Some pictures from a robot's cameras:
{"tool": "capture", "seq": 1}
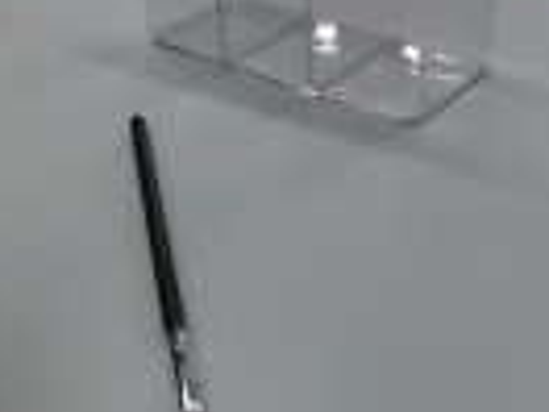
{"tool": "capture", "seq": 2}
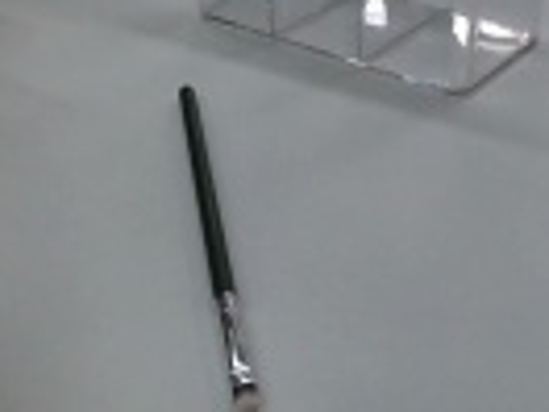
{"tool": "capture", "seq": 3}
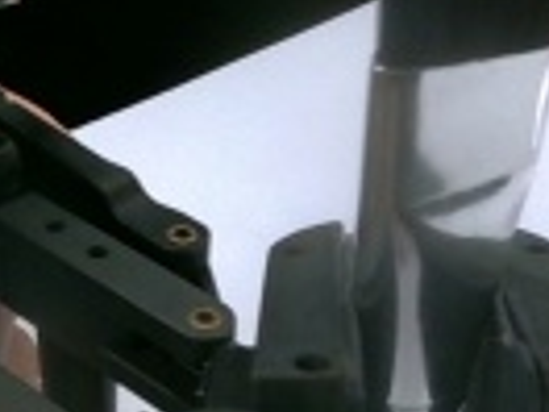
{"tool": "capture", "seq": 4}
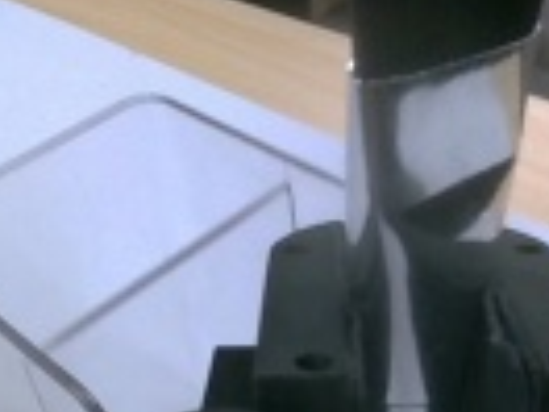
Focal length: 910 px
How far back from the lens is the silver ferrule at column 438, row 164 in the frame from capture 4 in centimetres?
7.5 centimeters
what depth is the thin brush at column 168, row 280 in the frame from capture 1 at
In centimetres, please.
23.7 centimeters
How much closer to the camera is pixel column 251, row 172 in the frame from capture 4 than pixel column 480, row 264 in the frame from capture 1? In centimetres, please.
6.4 centimeters
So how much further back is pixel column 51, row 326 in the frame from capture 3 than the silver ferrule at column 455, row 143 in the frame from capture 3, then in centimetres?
8.9 centimeters
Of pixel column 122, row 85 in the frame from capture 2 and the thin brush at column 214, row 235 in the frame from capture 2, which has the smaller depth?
the thin brush at column 214, row 235 in the frame from capture 2
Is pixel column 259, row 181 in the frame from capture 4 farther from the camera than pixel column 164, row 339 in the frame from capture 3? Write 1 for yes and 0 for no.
1
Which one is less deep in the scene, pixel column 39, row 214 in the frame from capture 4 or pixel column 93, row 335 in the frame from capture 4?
pixel column 93, row 335 in the frame from capture 4
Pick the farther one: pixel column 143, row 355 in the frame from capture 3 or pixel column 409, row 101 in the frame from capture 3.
pixel column 143, row 355 in the frame from capture 3
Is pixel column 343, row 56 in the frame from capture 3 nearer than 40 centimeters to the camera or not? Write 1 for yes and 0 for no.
0
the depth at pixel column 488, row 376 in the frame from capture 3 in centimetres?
8.2 centimeters
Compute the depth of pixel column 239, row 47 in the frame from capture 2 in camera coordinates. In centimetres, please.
34.6 centimeters
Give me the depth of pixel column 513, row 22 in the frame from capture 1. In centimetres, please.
37.2 centimeters
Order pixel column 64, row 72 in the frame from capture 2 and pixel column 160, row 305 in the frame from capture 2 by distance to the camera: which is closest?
pixel column 160, row 305 in the frame from capture 2
